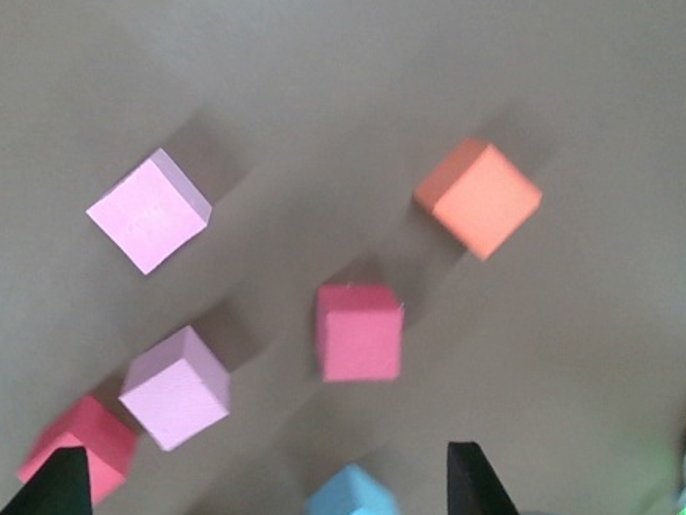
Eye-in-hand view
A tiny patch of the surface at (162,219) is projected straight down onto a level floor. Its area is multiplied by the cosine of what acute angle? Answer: ~1 deg.
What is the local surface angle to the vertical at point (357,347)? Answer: ~88 deg.
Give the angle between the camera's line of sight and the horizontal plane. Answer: ~70 deg.
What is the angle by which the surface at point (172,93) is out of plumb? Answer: ~90 deg.
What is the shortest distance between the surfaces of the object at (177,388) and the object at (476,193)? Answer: ~20.8 cm.
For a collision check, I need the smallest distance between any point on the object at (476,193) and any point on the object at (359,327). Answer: ~6.7 cm.
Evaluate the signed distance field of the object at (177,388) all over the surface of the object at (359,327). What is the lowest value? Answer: ~7.8 cm.
